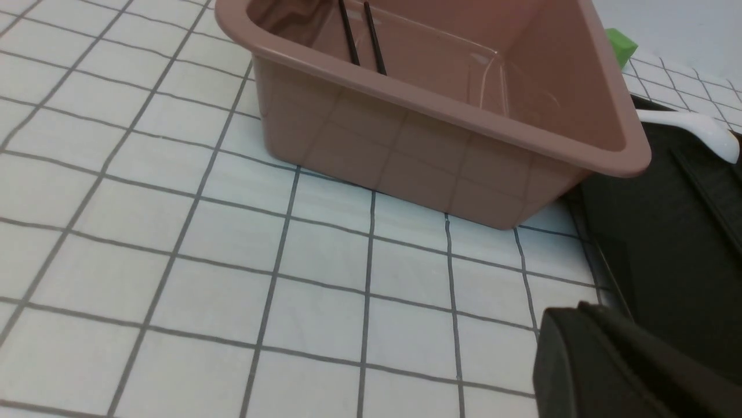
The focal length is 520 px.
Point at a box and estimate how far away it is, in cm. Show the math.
Pixel: (406, 150)
Endpoints: (260, 114), (637, 114)
Size in pixels = 637 - 260 = 377 px
Real size ≈ 21.0 cm
Distance from the camera = focal length × real size / size in pixels = 520 × 21.0 / 377 = 29.0 cm
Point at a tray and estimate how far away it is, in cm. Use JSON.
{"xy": [666, 244], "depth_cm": 36.3}
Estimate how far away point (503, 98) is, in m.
0.45
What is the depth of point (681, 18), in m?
0.60
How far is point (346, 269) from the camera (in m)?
0.27
